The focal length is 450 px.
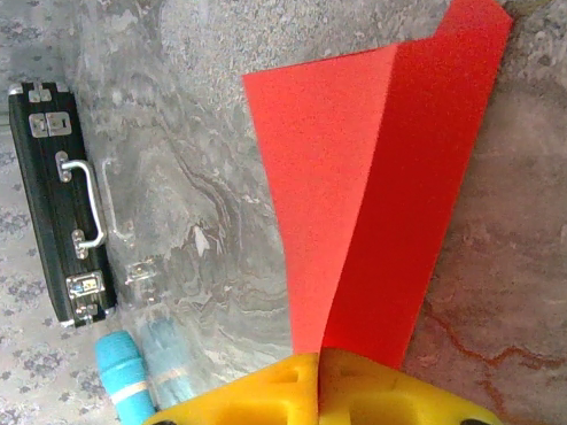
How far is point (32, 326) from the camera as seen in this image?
0.711 metres

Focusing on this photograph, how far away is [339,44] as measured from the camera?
0.130 meters

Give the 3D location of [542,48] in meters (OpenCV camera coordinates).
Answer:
(0.049, -0.031, 0.081)

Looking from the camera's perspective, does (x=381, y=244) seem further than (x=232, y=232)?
No

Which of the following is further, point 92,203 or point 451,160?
point 92,203

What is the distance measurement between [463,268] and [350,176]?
1.54 inches

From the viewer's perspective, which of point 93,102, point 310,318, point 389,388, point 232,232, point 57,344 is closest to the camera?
point 389,388

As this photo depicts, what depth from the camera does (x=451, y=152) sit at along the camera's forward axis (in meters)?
0.100

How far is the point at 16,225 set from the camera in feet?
2.465

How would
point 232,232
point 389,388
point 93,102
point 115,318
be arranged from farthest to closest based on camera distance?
point 115,318, point 93,102, point 232,232, point 389,388

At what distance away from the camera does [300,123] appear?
147mm

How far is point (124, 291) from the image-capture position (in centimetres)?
52.8

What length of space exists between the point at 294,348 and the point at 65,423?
2.117 ft

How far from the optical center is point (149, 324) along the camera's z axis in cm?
44.6

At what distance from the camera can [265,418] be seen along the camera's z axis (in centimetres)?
7.3

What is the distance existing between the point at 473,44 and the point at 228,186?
0.483 feet

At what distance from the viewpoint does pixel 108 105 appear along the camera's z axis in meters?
0.413

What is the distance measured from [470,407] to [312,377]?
26 millimetres

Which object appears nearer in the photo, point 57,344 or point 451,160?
point 451,160

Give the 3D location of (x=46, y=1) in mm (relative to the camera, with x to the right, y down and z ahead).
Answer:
(-313, -279, 606)

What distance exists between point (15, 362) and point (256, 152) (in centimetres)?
67.6

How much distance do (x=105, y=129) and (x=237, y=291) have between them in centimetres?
28.3

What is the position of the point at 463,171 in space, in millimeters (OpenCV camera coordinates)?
(41, -9, 101)
